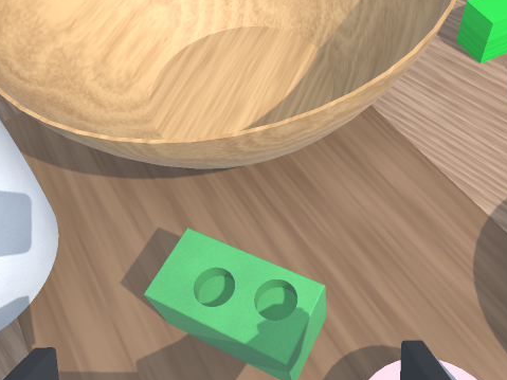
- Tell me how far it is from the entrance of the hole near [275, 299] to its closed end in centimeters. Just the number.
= 0.8
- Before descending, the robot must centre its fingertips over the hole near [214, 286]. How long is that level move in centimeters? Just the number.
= 5.0
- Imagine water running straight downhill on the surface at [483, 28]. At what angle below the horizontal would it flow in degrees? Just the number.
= 90
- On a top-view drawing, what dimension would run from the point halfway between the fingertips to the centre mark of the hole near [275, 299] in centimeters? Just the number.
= 4.1
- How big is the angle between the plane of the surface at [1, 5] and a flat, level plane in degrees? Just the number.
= 72
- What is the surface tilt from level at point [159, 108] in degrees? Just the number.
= 0
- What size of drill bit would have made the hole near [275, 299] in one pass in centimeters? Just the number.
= 1.7
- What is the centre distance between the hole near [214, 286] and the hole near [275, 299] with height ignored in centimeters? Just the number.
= 2.6
